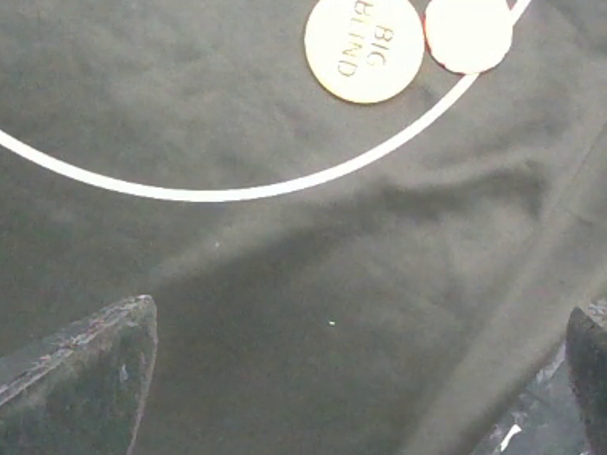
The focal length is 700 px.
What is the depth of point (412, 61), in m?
0.297
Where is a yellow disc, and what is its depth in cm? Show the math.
Pixel: (364, 26)
Opposite edges: (305, 42), (423, 42)
Size in the image = 423 - 305 = 118 px
Physical size ≈ 5.0 cm
Depth = focal length * physical size / size in the image = 700 * 5.0 / 118 = 29.7 cm
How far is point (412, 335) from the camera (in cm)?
31.4
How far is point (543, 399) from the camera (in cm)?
33.2
